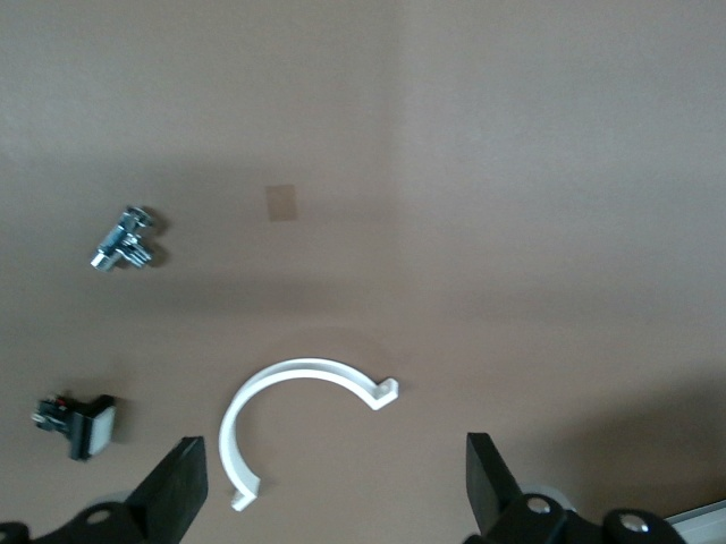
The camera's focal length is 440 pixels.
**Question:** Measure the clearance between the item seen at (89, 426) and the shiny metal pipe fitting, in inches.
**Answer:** 4.8 inches.

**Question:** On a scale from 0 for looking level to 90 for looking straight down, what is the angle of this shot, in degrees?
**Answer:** 75 degrees.

